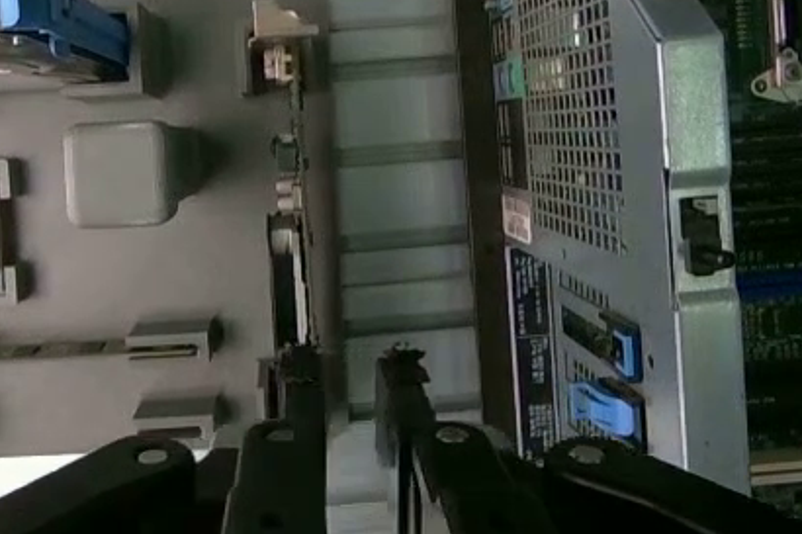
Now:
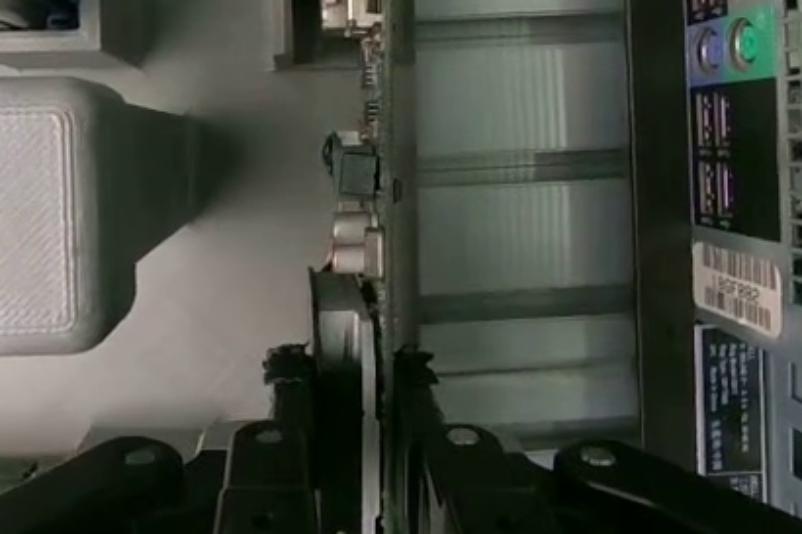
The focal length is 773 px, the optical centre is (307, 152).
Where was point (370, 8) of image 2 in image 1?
[287, 72]
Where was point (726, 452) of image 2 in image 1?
[527, 323]
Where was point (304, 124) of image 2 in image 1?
[262, 129]
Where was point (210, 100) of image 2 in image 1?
[205, 117]
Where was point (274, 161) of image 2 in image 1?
[246, 153]
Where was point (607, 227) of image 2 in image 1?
[456, 189]
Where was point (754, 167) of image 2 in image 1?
[519, 148]
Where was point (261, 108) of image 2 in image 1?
[237, 121]
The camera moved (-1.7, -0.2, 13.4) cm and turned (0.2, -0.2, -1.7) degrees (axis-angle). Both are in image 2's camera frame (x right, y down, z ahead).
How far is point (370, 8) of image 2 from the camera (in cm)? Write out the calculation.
In image 1: (287, 72)
Lens distortion: small
With the camera's turn undone = (287, 72) rotated by (-0.2, 0.2, 1.7) degrees = (292, 74)
Disparity in x = 292 - 370 = -78 px
Pixels from centre = 292 - 307 = -15 px
Depth = (focal length · move right - pixels from centre · move ahead) / disparity = (773 · (-1.7) - (-15) · 13.4) / (-78) = (-1314.1 - (-201)) / (-78) = -1113.1 / (-78) = 14.3 cm
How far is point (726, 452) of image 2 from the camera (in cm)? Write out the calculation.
In image 1: (527, 323)
Lens distortion: small
With the camera's turn undone = (527, 323) rotated by (-0.2, 0.2, 1.7) degrees = (525, 333)
Disparity in x = 525 - 726 = -201 px
Pixels from centre = 525 - 307 = 218 px
Depth = (focal length · move right - pixels from centre · move ahead) / disparity = (773 · (-1.7) - 218 · 13.4) / (-201) = (-1314.1 - 2921.2) / (-201) = -4235.3 / (-201) = 21.1 cm
